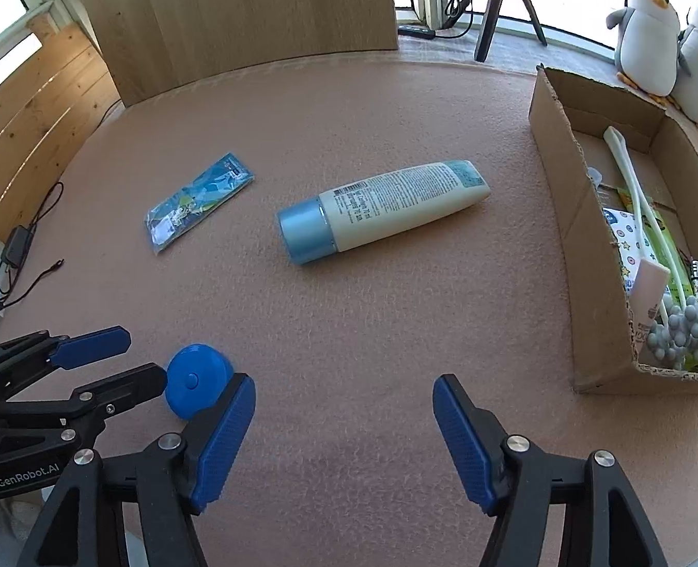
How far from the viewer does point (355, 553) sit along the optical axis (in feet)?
0.409

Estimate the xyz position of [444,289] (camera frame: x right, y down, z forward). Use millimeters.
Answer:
(58, 4, 187)

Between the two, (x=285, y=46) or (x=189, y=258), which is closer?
(x=189, y=258)

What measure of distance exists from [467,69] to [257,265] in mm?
333

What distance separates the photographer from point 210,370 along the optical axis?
173 mm

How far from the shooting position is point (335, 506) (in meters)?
0.140

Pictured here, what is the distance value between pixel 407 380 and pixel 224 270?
14.8 centimetres

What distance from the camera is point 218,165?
0.272m

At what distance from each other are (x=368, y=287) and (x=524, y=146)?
0.192 m

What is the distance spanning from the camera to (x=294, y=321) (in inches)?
7.61

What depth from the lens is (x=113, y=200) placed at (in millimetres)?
304

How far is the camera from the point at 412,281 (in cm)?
19.3

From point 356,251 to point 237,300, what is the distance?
0.087m

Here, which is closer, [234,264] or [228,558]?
[228,558]

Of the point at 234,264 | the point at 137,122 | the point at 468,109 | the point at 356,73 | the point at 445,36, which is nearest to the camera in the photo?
the point at 234,264

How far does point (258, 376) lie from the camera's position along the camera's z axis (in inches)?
7.12

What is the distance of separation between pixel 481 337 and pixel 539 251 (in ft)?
0.250

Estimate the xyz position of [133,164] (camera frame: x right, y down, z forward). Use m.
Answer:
(-0.286, -0.161, 0.332)

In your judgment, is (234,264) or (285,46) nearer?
(234,264)

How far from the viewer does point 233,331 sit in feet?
0.648

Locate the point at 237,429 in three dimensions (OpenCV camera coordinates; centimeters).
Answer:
(-3.7, 4.8, 9.3)

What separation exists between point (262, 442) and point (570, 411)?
180 millimetres

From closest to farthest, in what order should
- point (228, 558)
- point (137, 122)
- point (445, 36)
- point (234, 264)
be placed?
point (228, 558), point (234, 264), point (445, 36), point (137, 122)
